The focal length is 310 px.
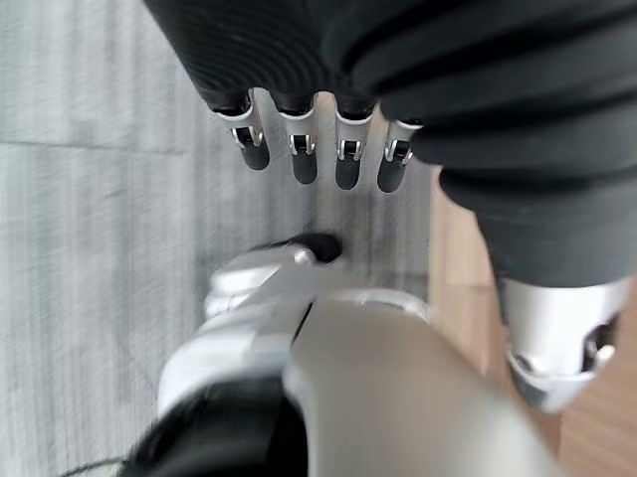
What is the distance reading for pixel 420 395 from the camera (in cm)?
11.4

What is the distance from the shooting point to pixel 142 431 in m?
0.570

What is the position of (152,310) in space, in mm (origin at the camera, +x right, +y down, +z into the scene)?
(-309, 98, 567)

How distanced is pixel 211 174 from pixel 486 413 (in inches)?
22.73

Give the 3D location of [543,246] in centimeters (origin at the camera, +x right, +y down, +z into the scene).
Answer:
(6.6, -0.3, 9.4)

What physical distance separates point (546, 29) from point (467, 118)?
0.022 m

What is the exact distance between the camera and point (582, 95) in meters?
0.059

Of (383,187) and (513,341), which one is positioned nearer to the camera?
(513,341)

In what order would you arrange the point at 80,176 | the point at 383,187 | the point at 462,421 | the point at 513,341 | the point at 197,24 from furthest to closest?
the point at 80,176, the point at 383,187, the point at 513,341, the point at 462,421, the point at 197,24

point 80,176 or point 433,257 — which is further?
point 433,257

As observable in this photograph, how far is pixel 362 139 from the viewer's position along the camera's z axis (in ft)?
0.509

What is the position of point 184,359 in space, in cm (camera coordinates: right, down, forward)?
(-6.5, 4.8, 14.7)

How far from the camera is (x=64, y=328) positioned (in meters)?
0.534

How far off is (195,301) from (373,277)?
358 mm

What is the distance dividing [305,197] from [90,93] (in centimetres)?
39.8

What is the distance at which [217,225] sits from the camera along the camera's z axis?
0.587m

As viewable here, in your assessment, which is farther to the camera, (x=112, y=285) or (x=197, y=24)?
(x=112, y=285)

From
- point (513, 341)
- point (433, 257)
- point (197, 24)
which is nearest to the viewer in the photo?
point (197, 24)

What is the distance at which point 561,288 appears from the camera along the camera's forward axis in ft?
0.348

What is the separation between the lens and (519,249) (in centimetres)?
10.0

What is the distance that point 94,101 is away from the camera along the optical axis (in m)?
0.529

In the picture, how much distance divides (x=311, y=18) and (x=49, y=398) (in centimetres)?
72.4

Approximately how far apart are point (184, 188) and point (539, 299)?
0.580 meters
